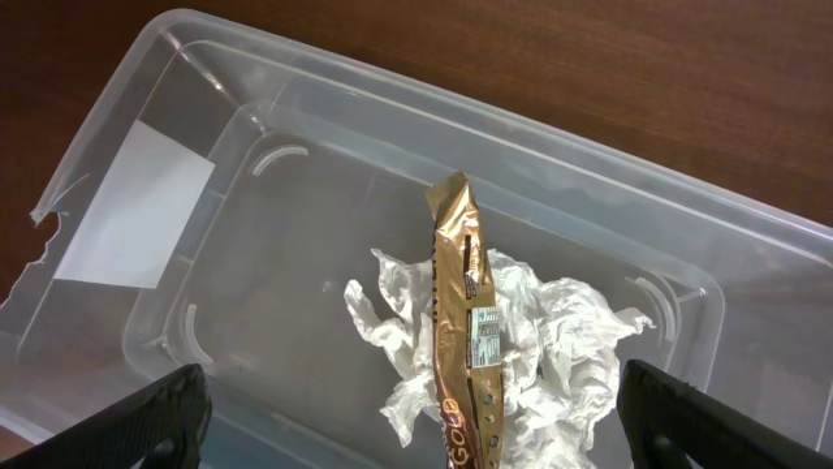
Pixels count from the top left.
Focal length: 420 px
What is the fingertip distance to the brown-and-gold wrapper?
(a) 89 cm
(b) 12 cm
(c) 23 cm
(d) 45 cm

b

Is the white label near <484, 314> found on the right side of the jaws from the camera's view?
(a) Yes
(b) No

a

Teleop check — nudging the hand 20 cm forward, would it still be short of the white label near <484, 314>?
(a) Yes
(b) No

b

